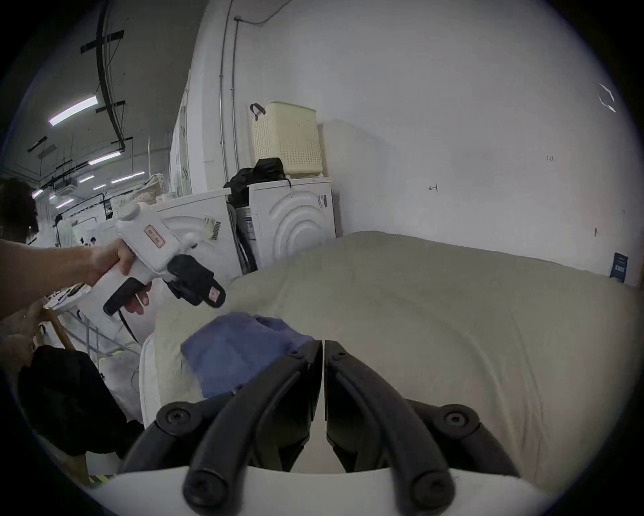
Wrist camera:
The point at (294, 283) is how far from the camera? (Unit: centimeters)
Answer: 57.0cm.
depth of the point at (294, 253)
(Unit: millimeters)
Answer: 978mm.
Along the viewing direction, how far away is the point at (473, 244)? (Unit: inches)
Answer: 29.2in.
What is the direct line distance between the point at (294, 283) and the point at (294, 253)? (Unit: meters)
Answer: 0.425m.
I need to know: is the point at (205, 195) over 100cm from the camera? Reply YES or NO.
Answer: NO.
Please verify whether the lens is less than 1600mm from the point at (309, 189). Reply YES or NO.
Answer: YES.
